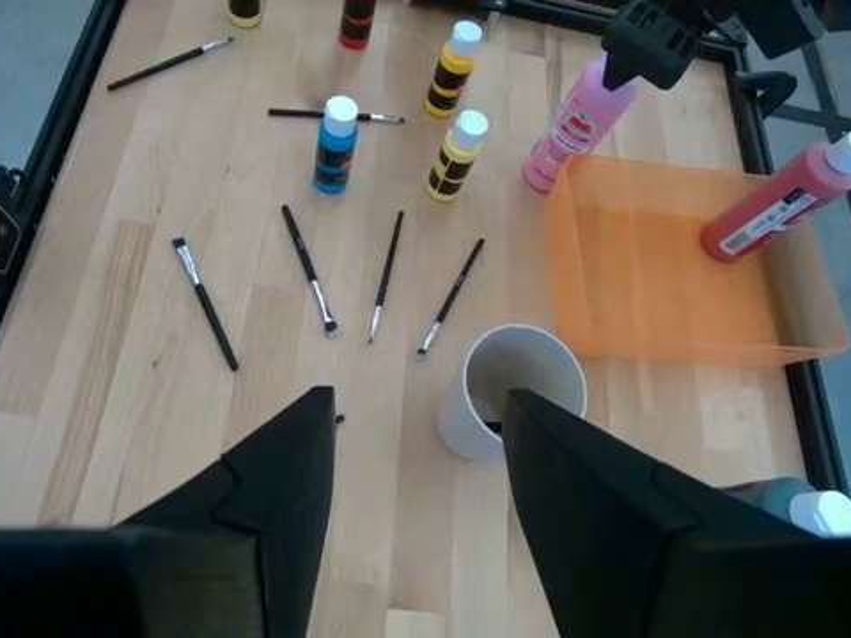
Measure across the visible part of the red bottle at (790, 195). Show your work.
Physical size ≈ 4.4 cm
Edges: (776, 172), (802, 214)
Apparent size = √((802 - 776)² + (214 - 172)²) = 49 px
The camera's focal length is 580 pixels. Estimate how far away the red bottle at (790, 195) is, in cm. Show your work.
Distance from the camera = focal length · physical size / apparent size = 580 · 4.4 / 49 = 52.1 cm
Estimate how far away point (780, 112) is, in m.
2.032
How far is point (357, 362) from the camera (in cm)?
49.6
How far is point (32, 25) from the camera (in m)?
1.622
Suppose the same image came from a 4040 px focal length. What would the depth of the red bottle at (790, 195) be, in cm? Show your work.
Distance from the camera = focal length · physical size / apparent size = 4040 · 4.4 / 49 = 362.8 cm
